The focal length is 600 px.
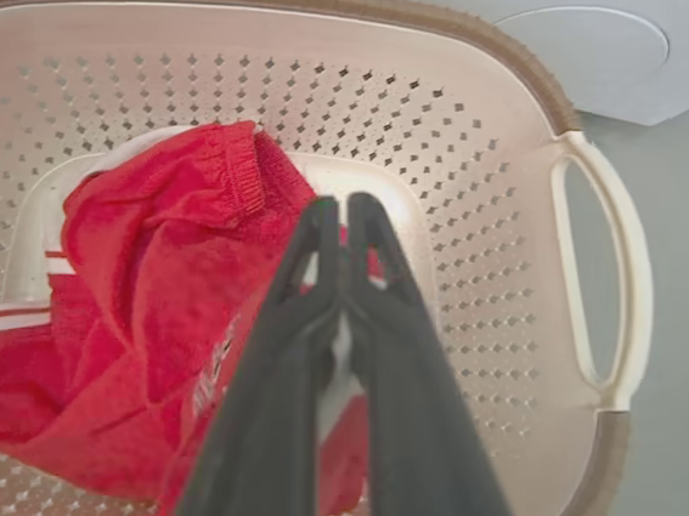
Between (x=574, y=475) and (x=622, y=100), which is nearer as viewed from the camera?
(x=574, y=475)

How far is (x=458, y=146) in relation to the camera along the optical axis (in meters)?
0.326

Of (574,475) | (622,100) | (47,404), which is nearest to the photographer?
(574,475)

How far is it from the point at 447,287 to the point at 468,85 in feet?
0.427

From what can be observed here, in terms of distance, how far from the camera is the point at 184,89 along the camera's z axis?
1.012ft

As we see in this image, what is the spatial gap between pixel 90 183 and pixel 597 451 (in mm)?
272

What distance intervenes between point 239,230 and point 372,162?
10.3cm

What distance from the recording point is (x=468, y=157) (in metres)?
0.326

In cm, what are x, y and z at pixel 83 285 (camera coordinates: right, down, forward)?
(-13.5, 1.4, 31.4)

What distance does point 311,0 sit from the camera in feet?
0.825

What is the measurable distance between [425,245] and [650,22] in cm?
18.1

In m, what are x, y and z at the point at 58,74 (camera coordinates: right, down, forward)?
(-0.138, -0.088, 0.278)

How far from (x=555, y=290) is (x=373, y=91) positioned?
0.137 meters

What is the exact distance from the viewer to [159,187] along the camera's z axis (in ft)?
1.036

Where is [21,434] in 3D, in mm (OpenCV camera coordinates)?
(-150, 81, 288)

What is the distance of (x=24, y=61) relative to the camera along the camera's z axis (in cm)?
26.1

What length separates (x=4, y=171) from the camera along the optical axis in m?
0.312

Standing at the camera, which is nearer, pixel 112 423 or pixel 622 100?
pixel 112 423

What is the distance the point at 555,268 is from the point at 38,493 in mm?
252

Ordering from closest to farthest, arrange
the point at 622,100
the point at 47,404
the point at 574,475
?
the point at 574,475 < the point at 47,404 < the point at 622,100

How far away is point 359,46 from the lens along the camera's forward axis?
0.916 ft

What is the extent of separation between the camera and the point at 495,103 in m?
0.289

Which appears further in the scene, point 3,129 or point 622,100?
point 622,100
